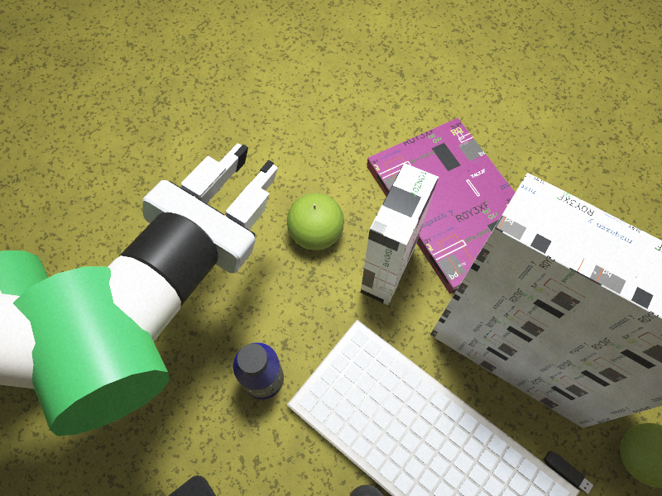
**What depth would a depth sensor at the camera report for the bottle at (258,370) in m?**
0.542 metres

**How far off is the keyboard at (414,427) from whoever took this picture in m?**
0.600 metres

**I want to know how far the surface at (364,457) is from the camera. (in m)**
0.590 metres

